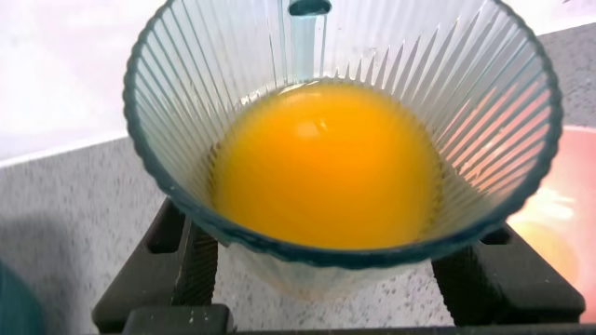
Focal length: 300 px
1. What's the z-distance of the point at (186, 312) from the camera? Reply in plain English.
Around 60 millimetres.
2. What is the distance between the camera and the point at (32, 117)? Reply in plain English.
292 millimetres or so.
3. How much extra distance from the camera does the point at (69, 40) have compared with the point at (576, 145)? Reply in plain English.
Estimated 34 millimetres.
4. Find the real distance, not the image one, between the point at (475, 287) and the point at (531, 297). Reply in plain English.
12 millimetres
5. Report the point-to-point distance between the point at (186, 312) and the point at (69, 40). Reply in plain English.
279 millimetres
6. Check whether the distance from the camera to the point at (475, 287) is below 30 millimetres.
nope
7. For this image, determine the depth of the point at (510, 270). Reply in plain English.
About 70 millimetres from the camera.
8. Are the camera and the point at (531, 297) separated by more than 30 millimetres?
yep
